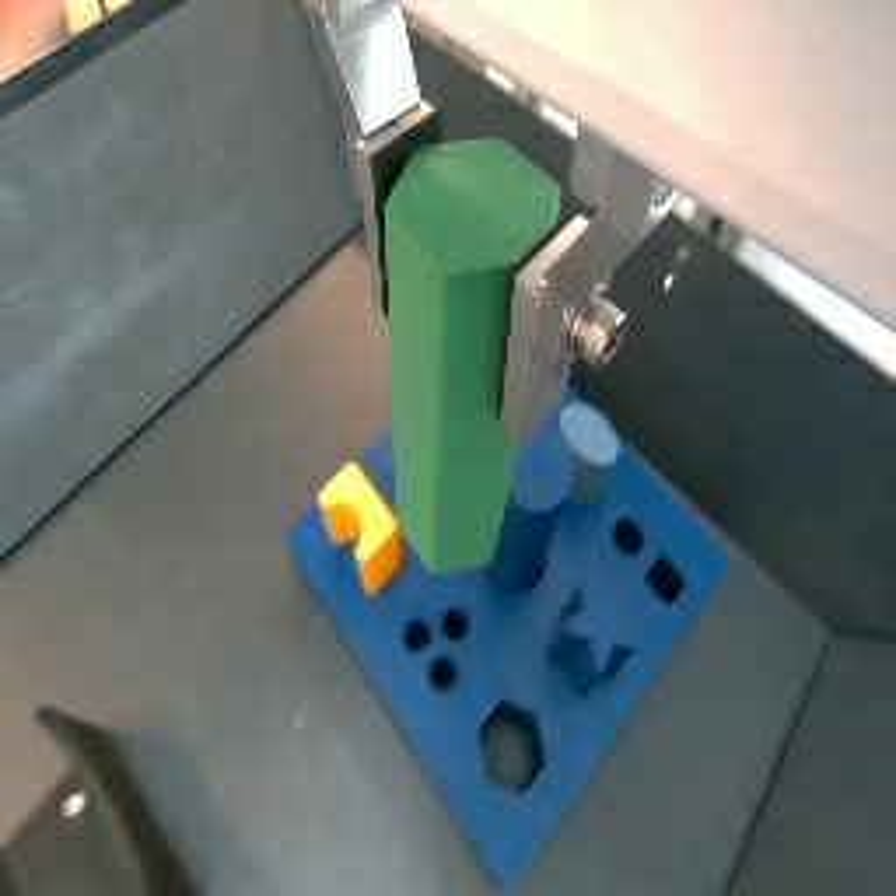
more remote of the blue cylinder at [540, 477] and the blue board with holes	blue board with holes
